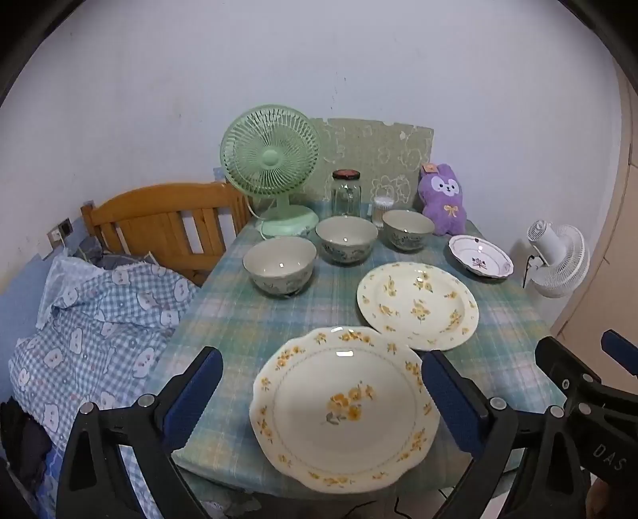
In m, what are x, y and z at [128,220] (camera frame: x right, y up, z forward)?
(-0.823, 0.249, 0.784)

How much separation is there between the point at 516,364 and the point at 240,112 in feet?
2.89

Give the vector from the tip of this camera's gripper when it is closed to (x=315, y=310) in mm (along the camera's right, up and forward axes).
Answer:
(-10, -18, 268)

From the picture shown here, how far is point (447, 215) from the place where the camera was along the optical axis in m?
0.58

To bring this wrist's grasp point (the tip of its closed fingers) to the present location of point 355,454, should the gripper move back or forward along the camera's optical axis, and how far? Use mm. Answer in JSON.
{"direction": "forward", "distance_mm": 81}

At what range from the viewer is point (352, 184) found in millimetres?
574

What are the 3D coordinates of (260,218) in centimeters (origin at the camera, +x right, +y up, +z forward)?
(-16.4, 15.9, 62.6)

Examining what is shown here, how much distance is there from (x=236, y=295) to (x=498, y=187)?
0.85 meters

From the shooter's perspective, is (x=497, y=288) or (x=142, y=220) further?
(x=142, y=220)

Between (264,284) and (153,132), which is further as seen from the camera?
(153,132)

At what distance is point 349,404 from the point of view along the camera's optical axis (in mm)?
263

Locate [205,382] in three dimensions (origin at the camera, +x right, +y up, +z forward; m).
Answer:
(-0.047, -0.042, 0.085)

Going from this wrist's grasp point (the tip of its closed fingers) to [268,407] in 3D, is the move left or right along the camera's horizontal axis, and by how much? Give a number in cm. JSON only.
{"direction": "left", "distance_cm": 5.9}

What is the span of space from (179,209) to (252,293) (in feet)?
1.87

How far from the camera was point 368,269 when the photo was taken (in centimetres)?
48.5

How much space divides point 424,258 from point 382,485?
0.46 metres

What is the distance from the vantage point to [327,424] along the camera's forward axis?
24.2 centimetres

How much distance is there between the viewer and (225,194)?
2.332 ft

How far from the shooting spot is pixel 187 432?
0.07 m

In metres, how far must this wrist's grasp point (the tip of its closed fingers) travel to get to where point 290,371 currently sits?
0.18

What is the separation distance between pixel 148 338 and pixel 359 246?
60.5 centimetres

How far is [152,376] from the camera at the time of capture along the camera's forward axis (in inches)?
11.09

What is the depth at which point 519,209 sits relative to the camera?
65.9cm

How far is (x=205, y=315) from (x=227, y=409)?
0.595ft

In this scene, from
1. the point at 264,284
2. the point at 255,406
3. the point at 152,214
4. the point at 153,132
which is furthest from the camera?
the point at 152,214

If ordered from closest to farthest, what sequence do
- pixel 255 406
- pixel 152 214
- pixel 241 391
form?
pixel 255 406 → pixel 241 391 → pixel 152 214

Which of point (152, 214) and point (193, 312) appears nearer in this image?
point (193, 312)
